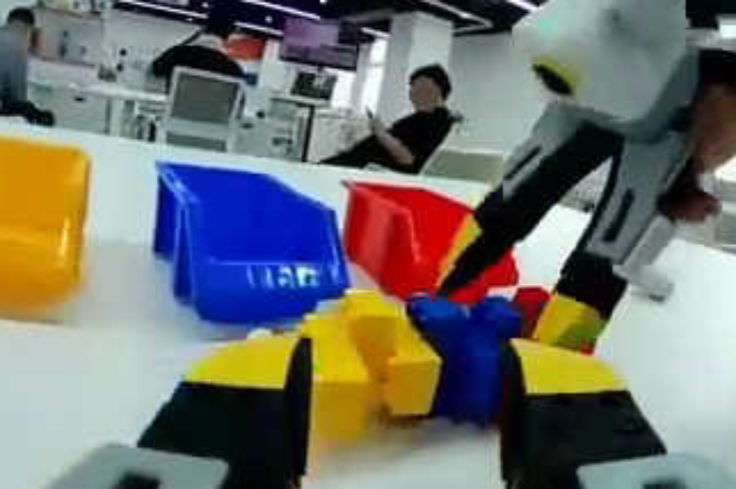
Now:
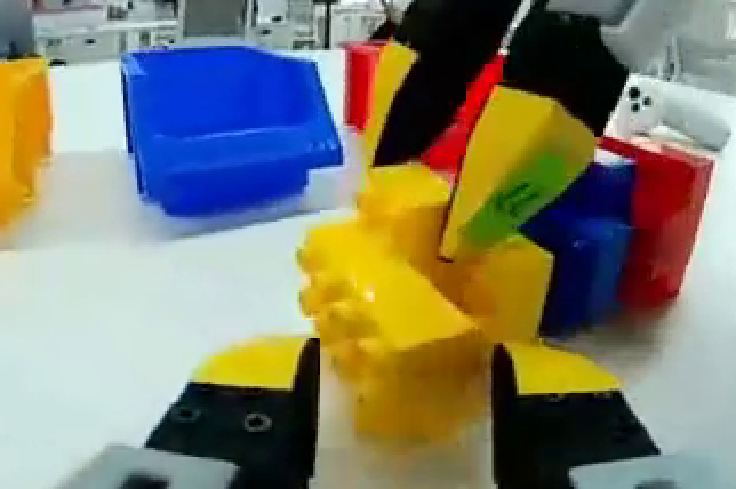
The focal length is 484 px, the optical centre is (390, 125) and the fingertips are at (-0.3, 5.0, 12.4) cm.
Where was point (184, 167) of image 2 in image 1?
[221, 285]
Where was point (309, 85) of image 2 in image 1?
[327, 229]
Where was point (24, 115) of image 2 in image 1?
[75, 204]
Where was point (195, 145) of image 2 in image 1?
[233, 268]
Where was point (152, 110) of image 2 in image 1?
[200, 231]
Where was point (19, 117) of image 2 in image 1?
[72, 206]
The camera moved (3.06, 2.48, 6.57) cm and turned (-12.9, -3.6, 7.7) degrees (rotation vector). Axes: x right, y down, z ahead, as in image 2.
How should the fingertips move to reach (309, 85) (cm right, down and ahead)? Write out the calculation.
Match in image 1: (327, 229)
Lens distortion: small
Without the rotation = (327, 229) rotated by (12.9, 3.6, -7.7) degrees = (366, 124)
Disparity in x = 366 - 309 = 57 px
Pixels from centre = 366 - 390 = -24 px
Depth = (focal length * move right - pixels from centre * move ahead) / disparity = (484 * 3.06 - (-24) * 6.57) / 57 = (1481.04 - (-157.68)) / 57 = 1638.72 / 57 = 28.7 cm
Right of the camera = (x - centre x) * depth / focal length = (309 - 390) * 28.7 / 484 = -4.8 cm
Down from the camera = (y - centre y) * depth / focal length = (85 - 125) * 28.7 / 484 = -2.4 cm
From the fingertips = (right, down, depth) - fingertips = (-4.8, -2.4, 28.7) - (-0.3, 5.0, 12.4) = (-4.5, -7.4, 16.3) cm
Is that point where the fingertips would close? no
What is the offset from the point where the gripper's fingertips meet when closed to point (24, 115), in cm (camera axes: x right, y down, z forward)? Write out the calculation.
Match in image 1: (75, 204)
Lens distortion: too large to triangulate
Estimated depth: about 23.3 cm
Right of the camera: about -22.4 cm
Down from the camera: about -0.6 cm
From the fingertips = (right, down, depth) - fingertips = (-22.4, -0.6, 23.3) - (-0.3, 5.0, 12.4) = (-22.1, -5.6, 10.9) cm
Is that point where the fingertips would close? no
